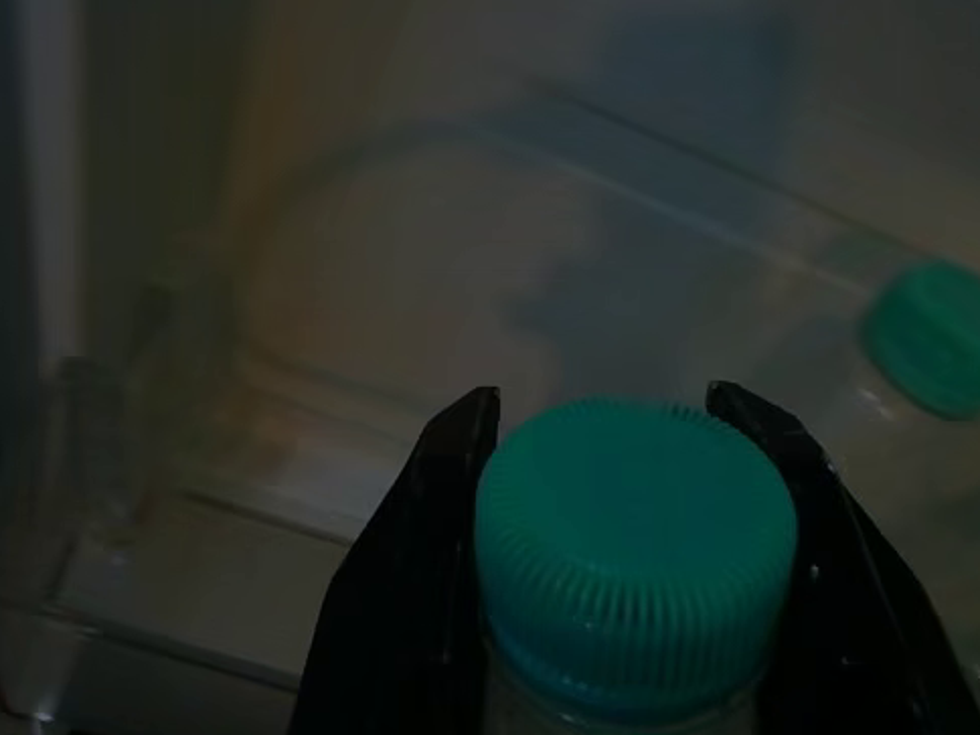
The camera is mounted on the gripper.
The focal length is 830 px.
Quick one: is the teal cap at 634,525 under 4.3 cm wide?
yes
